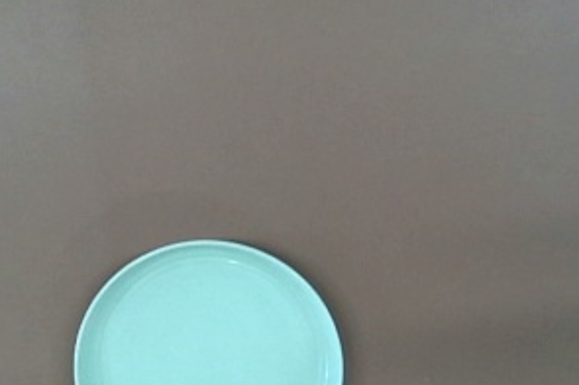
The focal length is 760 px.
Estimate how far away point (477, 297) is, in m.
0.567
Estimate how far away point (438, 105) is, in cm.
54.5
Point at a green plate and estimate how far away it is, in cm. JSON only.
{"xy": [209, 368], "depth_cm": 57.6}
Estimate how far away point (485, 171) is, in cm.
55.2
